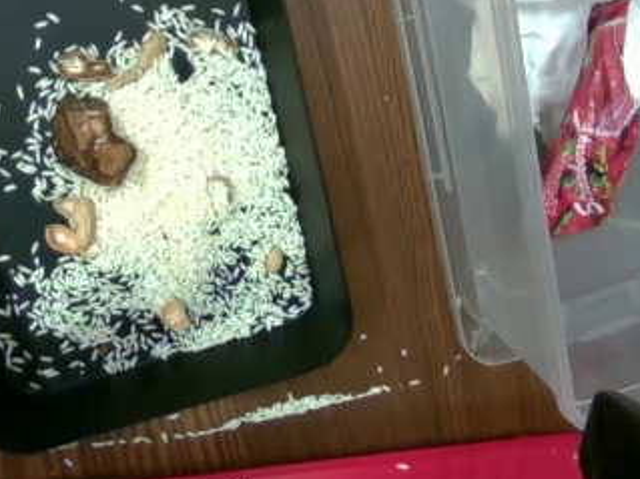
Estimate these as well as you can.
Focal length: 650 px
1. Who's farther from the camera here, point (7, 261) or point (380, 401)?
point (380, 401)
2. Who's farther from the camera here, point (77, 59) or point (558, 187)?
point (558, 187)
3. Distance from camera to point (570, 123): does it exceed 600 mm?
no
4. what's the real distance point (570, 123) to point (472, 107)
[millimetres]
about 50 mm
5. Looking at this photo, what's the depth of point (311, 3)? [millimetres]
about 321 mm
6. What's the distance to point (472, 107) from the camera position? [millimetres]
about 329 mm
